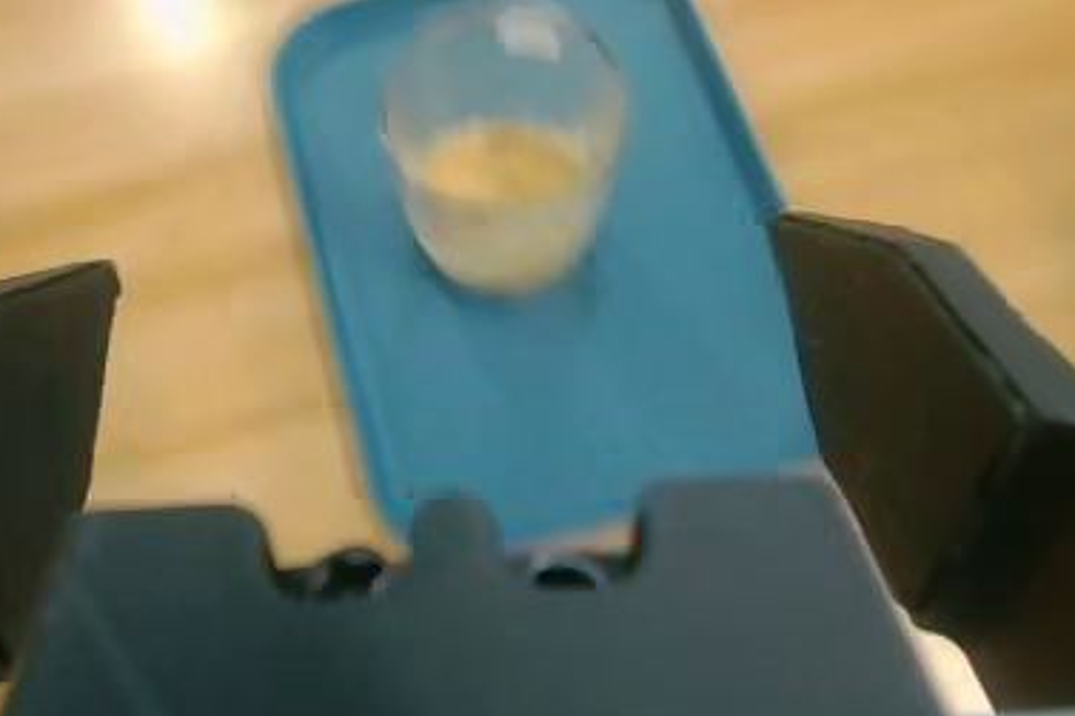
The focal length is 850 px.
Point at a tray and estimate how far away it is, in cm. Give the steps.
Pixel: (651, 369)
Endpoints: (322, 298), (773, 185)
Apparent size = √((773 - 322)² + (298 - 185)²) = 465 px
Real size ≈ 17.1 cm
Depth = focal length · real size / apparent size = 850 · 17.1 / 465 = 31.3 cm
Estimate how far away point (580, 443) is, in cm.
29.2
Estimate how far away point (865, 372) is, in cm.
9.6
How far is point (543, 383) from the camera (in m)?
0.300
